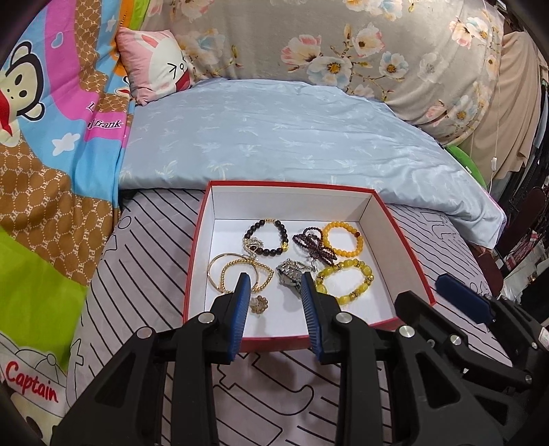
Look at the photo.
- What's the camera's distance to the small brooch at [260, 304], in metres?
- 0.206 m
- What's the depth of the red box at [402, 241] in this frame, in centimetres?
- 22.0 cm
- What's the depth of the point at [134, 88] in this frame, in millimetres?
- 510 mm
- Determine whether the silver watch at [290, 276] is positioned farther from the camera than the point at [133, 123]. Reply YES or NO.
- NO
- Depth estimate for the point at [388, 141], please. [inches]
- 22.4 in
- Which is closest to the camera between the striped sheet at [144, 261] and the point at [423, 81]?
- The striped sheet at [144, 261]
